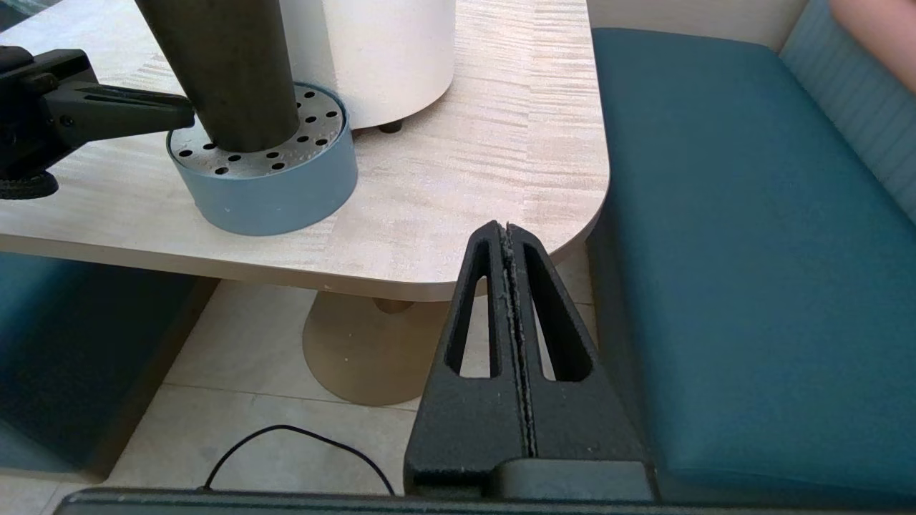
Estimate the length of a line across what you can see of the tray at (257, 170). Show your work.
Real span ≈ 11.4 cm
Opposite edges: (192, 197), (351, 134)
Span in the image = √((351 − 192)² + (197 − 134)²) = 171 px
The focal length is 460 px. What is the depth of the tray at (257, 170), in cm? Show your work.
Depth = focal length × real span ÷ span in the image = 460 × 11.4 ÷ 171 = 30.7 cm
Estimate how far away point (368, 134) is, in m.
0.40
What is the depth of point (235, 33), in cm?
24.8
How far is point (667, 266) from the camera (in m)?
0.72
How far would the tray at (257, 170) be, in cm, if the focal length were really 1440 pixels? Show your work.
Depth = focal length × real span ÷ span in the image = 1440 × 11.4 ÷ 171 = 96.0 cm
